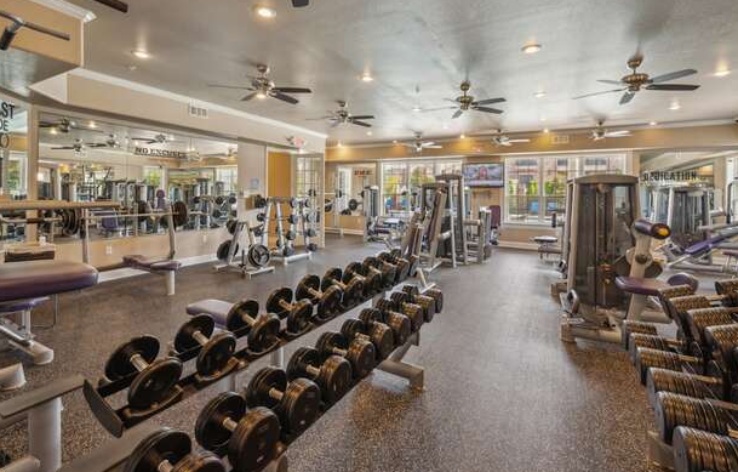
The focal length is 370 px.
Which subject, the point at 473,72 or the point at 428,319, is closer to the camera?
the point at 428,319

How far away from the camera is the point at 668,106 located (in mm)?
5895

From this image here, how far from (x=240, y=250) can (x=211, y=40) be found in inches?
156

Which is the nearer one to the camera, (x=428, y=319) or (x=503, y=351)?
(x=428, y=319)

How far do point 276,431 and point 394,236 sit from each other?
745 centimetres

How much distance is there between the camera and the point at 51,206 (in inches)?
52.6

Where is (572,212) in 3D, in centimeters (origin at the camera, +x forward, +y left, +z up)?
(345, -191, 22)

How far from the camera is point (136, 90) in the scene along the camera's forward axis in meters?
4.95

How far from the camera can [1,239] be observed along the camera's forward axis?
382 centimetres

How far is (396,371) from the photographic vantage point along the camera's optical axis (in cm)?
226

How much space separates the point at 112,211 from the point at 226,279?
6.03 ft

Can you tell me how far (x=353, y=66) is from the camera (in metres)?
4.30

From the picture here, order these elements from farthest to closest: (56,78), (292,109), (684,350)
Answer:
(292,109)
(56,78)
(684,350)

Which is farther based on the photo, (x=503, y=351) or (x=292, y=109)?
(x=292, y=109)

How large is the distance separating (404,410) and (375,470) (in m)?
0.48

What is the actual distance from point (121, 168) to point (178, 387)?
515 cm

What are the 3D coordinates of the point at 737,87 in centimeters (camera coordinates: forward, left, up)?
(493, -496, 199)

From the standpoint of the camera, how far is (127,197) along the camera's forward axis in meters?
5.28

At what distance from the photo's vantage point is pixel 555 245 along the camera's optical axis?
760 centimetres

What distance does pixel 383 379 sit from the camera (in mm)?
2345

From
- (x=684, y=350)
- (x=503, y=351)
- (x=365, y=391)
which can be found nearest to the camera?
(x=684, y=350)

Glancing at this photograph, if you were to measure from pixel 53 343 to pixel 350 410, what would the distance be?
2453mm

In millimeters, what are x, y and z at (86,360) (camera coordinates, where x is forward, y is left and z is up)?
(2546, 1945, -860)
